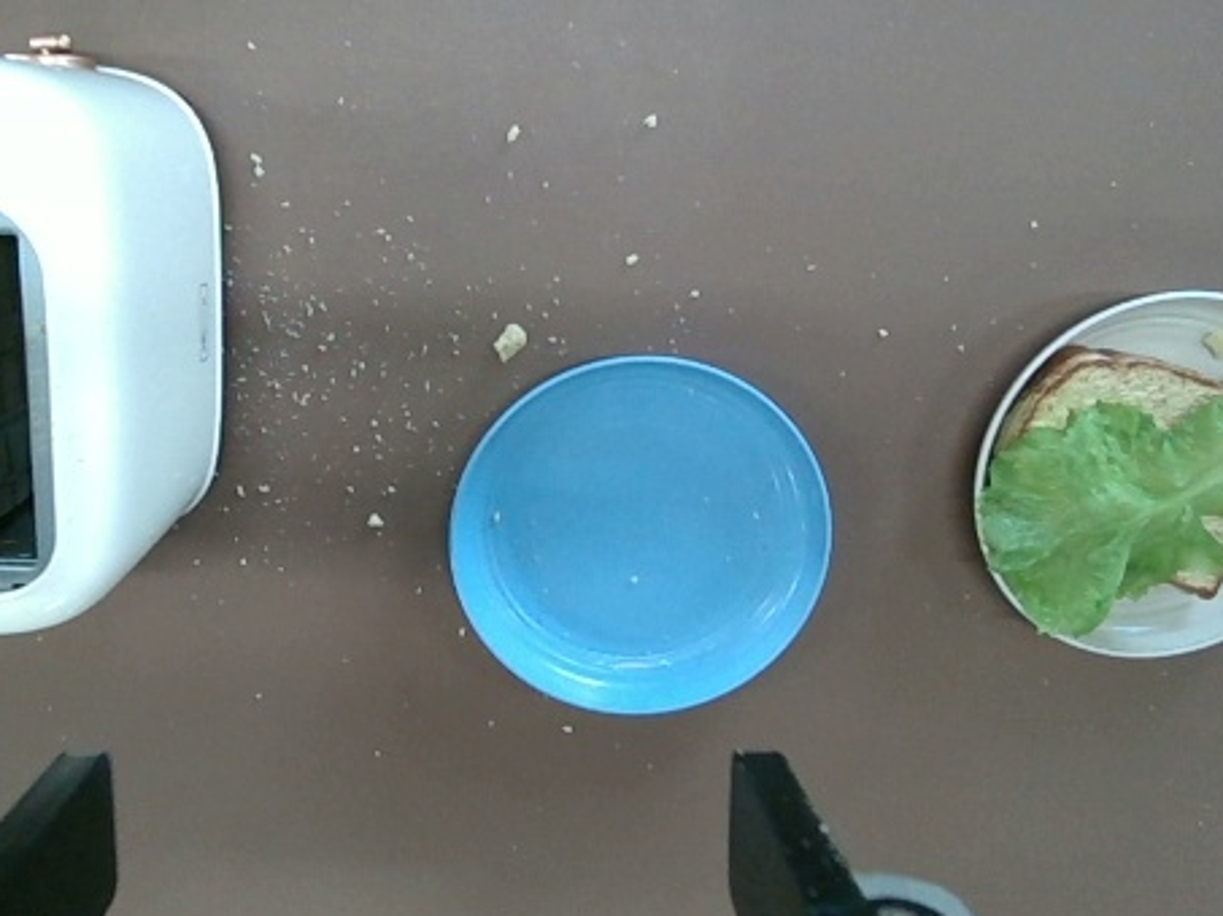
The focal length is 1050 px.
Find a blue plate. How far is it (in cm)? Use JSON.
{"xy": [641, 509], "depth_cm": 55.8}
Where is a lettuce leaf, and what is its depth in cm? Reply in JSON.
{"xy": [1092, 509], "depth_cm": 52.3}
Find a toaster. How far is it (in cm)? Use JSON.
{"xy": [41, 190], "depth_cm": 36.8}
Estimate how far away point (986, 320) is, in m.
0.541
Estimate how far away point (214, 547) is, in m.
0.571
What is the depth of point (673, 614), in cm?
57.1
